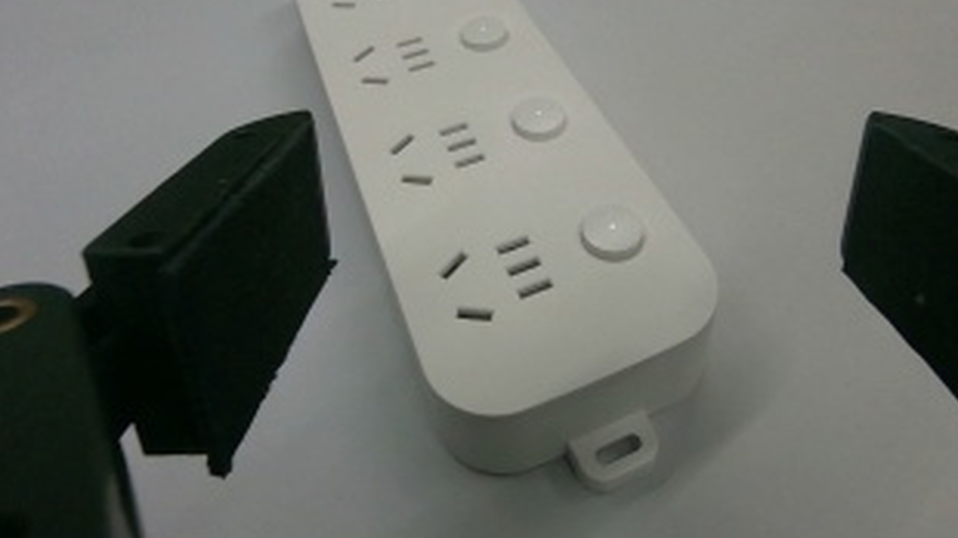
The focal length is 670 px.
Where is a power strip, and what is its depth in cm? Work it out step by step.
Location: (495, 171)
Edge pixels: (377, 238), (629, 154)
Span in the image = sqrt((629 - 377)^2 + (238 - 154)^2) = 266 px
Physical span ≈ 6.6 cm
Depth = focal length * physical span / span in the image = 670 * 6.6 / 266 = 16.6 cm
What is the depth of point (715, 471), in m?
0.151
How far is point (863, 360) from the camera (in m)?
0.167
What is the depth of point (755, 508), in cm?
14.5
